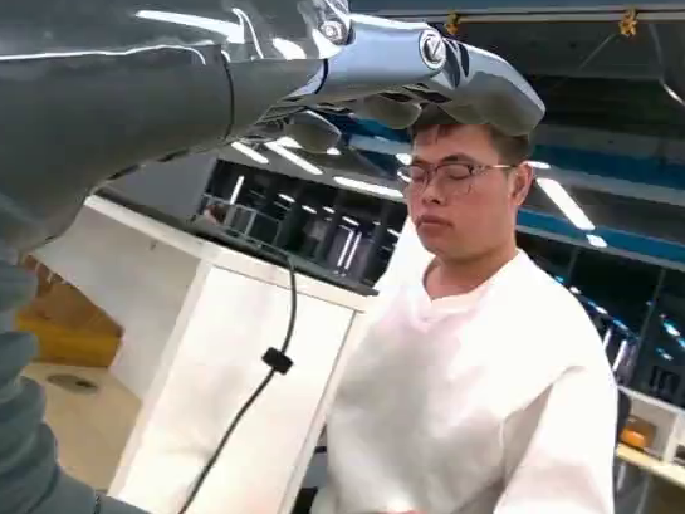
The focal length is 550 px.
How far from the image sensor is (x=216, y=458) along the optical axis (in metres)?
0.51

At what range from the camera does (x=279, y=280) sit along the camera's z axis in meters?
0.51

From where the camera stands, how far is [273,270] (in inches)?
19.78

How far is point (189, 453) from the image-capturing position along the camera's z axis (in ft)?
1.60
